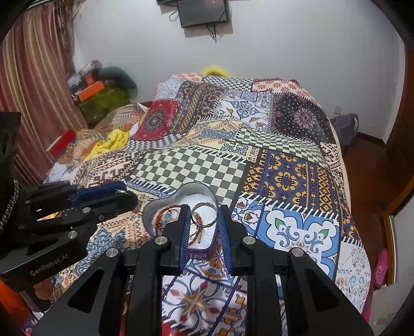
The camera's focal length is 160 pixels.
- How far apart are the yellow cloth at <113, 142> and point <101, 132> in real space, point to point? No need to be exact.
- 49 centimeters
- In this image, is point <278, 122> over 25 centimeters away from the camera?
- yes
- Does the heart-shaped box at <196, 192> appear closer to the camera than the patchwork bedspread at <258, 160> in this picture?
- yes
- Give me the depth of point <282, 169>. No need to be exact.
- 26 centimeters
- Is point <271, 189> at a shallower depth than the yellow cloth at <113, 142>?
- yes
